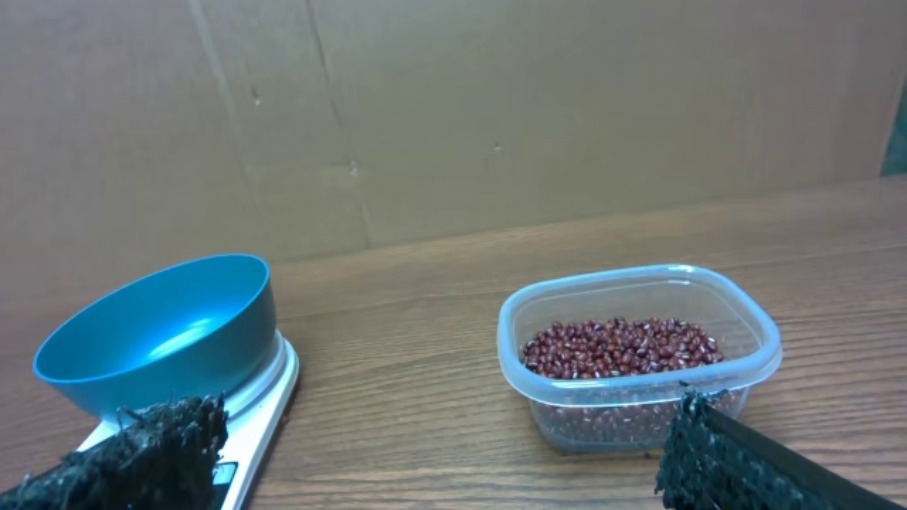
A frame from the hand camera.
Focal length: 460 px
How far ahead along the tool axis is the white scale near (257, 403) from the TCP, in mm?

The white scale near (257, 403) is 199 millimeters ahead.

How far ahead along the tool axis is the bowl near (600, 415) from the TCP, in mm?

The bowl near (600, 415) is 124 millimeters ahead.

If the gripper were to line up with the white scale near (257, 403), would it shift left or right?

That's left.

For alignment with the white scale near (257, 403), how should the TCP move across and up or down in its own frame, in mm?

Shift 149 millimeters to the left and 180 millimeters down.

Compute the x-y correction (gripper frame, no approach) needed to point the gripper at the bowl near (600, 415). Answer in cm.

To center the bowl near (600, 415) on the tool axis, the gripper moves 8.3 centimeters to the right and 11.8 centimeters down.

